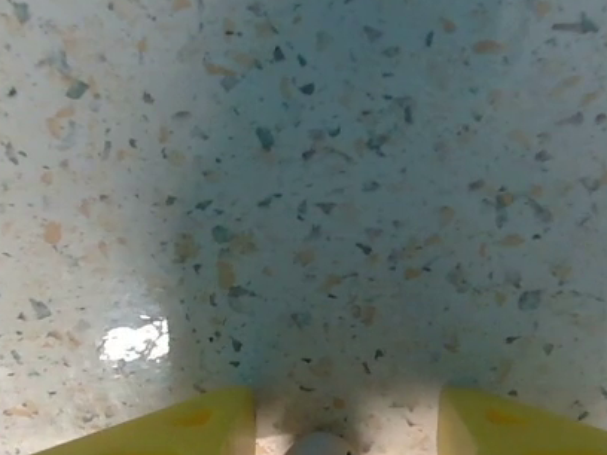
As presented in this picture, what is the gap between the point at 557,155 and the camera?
2.93 inches

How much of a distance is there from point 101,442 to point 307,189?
4.1 cm

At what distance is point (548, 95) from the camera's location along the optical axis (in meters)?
0.072

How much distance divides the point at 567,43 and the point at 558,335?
0.137 ft

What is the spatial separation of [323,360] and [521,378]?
30 millimetres

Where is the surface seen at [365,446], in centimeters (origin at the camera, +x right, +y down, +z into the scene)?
(1.0, 3.6, 9.6)

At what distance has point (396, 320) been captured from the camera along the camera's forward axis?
8.7 centimetres

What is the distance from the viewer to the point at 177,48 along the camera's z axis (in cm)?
7.5

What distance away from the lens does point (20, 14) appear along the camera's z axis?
7.6cm

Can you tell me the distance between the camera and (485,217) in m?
0.079

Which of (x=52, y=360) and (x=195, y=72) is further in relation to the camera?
(x=52, y=360)

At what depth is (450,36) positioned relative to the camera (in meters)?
0.070

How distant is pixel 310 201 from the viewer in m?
0.081

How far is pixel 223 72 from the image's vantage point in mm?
76

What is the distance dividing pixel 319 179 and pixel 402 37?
22mm

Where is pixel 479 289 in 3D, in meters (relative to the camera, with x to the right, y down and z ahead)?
(0.025, 0.009, 0.083)

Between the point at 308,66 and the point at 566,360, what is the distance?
0.188ft

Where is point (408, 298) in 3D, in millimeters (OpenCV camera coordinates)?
(15, 10, 85)
